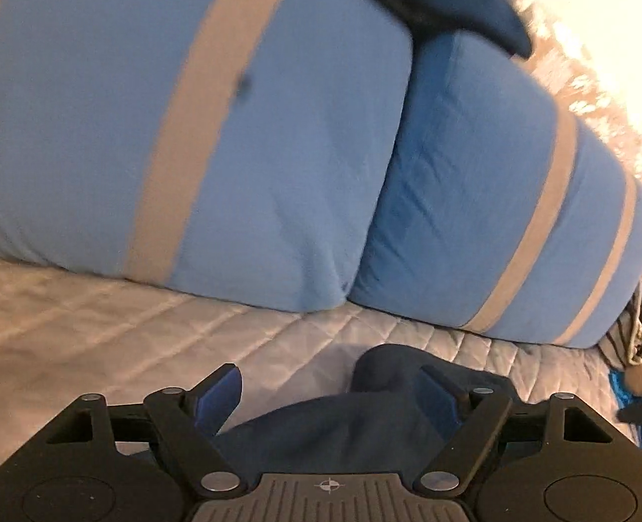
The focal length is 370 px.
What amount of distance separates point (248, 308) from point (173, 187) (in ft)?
0.383

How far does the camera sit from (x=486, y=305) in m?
0.402

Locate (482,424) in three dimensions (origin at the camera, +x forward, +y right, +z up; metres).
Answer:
(0.076, 0.038, -0.038)

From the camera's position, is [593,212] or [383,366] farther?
[593,212]

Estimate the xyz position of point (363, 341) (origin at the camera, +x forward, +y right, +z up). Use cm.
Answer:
(32.6, 3.8, -7.1)

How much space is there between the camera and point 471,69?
11.24 inches

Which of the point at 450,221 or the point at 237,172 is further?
the point at 450,221

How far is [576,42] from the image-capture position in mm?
373

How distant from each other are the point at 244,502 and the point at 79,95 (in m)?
0.234

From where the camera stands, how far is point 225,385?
0.116 meters

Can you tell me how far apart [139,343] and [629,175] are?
0.607m

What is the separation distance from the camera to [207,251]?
275 mm

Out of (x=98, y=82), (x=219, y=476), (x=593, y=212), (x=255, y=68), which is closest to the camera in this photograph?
(x=219, y=476)

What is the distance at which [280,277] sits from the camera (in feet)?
1.001

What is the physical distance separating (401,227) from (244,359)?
0.190m

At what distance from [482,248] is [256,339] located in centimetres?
24.3

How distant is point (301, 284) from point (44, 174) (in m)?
0.221

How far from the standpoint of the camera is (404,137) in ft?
1.026

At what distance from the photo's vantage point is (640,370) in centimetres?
48.6

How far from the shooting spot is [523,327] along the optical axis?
43.5cm

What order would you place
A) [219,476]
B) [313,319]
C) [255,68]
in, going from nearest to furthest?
[219,476], [255,68], [313,319]

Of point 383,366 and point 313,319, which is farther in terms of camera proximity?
point 313,319

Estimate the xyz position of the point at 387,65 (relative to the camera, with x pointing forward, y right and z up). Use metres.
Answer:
(0.265, 0.052, 0.156)
